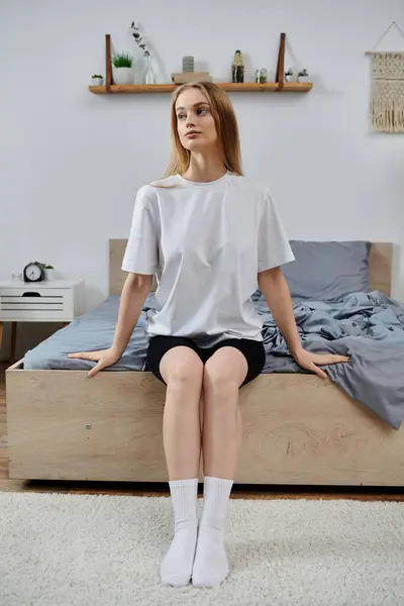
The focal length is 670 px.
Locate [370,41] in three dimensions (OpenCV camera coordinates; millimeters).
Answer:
(925, -1437, 3709)

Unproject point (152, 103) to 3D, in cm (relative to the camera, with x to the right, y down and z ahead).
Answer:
(-28, -112, 379)

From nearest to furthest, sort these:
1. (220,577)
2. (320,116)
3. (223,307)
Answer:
1. (220,577)
2. (223,307)
3. (320,116)

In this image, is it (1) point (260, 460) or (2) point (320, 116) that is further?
(2) point (320, 116)

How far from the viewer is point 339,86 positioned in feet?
12.3

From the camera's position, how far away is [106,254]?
3906 millimetres

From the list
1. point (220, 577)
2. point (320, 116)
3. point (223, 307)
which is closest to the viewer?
point (220, 577)

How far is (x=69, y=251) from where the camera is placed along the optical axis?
3.91 meters

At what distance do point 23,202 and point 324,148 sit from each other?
68.7 inches

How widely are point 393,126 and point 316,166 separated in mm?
466

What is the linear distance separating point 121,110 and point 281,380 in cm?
234

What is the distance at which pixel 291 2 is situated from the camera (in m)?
3.69

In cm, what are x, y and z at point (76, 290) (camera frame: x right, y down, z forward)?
(-68, -7, 365)

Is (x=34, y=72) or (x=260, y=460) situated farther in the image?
(x=34, y=72)

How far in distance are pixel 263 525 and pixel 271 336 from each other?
0.63m

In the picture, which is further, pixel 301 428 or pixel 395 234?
pixel 395 234

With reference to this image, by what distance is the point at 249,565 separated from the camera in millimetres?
1613

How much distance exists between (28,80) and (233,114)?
7.68 feet

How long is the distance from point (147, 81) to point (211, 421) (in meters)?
2.62

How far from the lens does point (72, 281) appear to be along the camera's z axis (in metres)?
3.79

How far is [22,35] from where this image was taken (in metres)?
3.77

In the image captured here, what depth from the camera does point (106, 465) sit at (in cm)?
208

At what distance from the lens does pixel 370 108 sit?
3.75m
